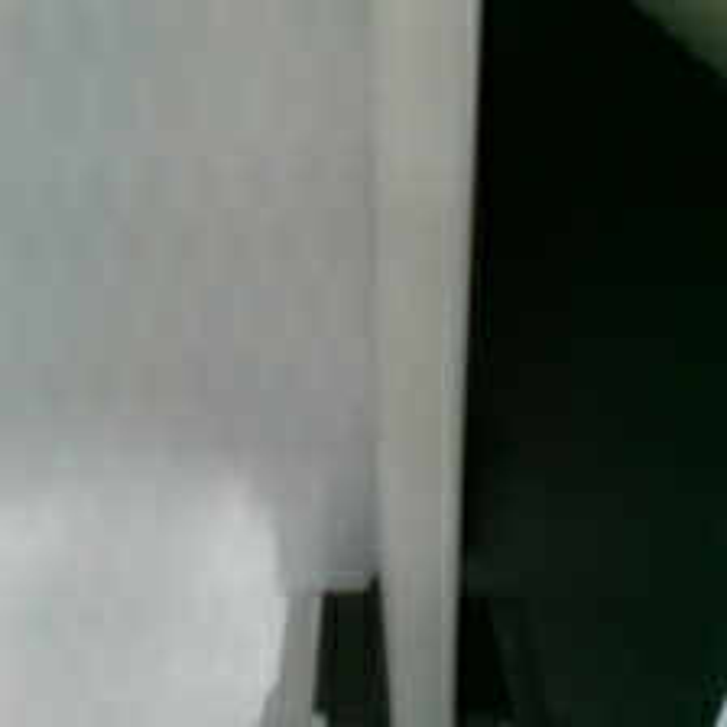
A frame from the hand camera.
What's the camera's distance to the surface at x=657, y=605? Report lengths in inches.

roughly 4.1 inches

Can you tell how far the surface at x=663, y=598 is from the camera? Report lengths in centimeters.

roughly 10.5 centimeters

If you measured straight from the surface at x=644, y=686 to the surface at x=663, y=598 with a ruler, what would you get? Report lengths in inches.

roughly 0.5 inches

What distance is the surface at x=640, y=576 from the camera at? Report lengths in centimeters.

roughly 10.6 centimeters

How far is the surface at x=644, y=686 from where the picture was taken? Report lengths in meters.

roughly 0.109 meters

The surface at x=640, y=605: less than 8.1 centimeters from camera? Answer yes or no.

no

